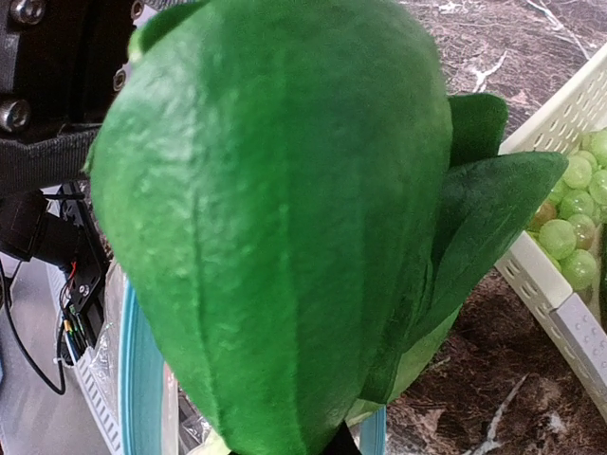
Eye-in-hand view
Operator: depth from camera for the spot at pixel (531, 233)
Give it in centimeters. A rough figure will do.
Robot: It's 12 centimeters away.
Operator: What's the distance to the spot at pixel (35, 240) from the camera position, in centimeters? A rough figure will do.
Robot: The camera is 31 centimeters from the spot at pixel (35, 240).
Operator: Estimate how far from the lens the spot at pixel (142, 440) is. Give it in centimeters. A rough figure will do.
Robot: Close to 8 centimeters.
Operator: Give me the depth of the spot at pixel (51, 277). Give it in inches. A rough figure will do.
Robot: I'd estimate 16 inches.
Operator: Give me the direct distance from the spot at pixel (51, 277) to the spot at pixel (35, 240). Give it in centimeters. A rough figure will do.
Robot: 12 centimeters
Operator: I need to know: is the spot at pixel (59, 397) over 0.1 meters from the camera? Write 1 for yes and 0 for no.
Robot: 1
